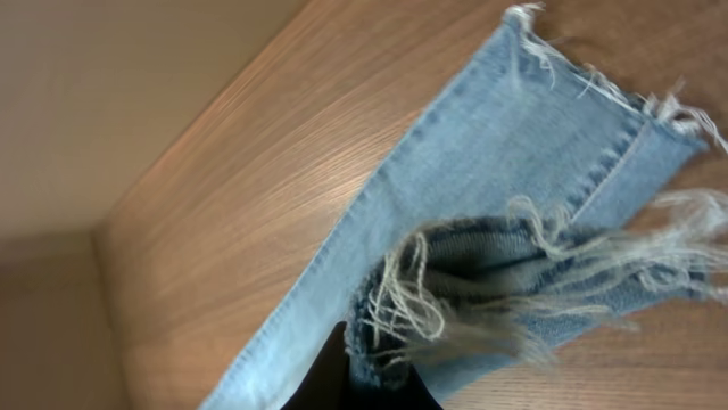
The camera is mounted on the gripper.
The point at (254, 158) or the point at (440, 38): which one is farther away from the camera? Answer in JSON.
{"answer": "point at (254, 158)"}
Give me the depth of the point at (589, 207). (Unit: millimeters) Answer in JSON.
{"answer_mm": 210}
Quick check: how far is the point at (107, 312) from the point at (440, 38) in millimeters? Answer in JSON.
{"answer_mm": 917}
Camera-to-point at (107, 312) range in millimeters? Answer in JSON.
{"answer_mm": 823}
